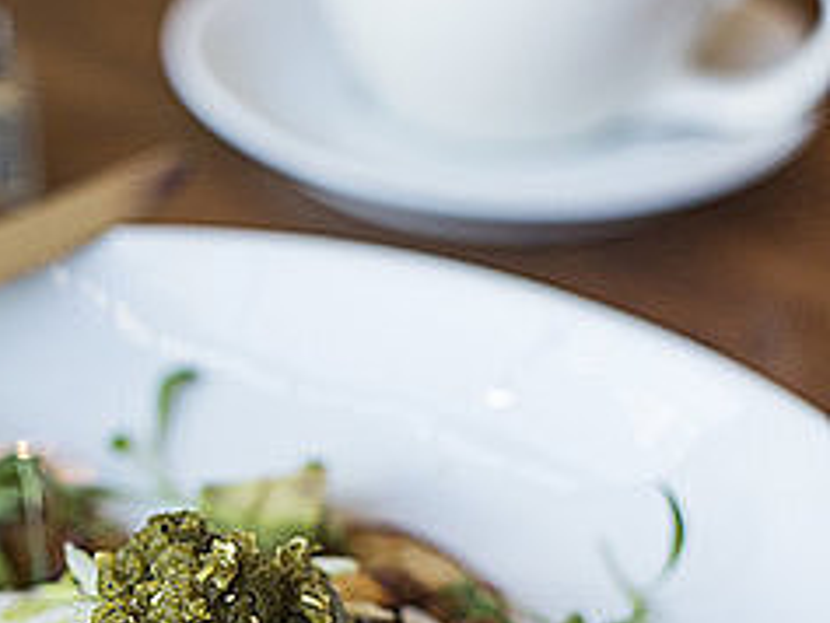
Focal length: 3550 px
Of the two, the point at [758, 502] and the white saucer, which is closest to the camera?
=> the point at [758, 502]
In this picture, how far from the camera is the point at [607, 12], in centimetres?
=> about 82.6 cm
How far does the point at [653, 162] lie from the point of view of this shot, in centimetres?
=> about 84.4 cm
What's the distance from my viewpoint to the point at [313, 68], in centimetres?
=> about 88.3 cm
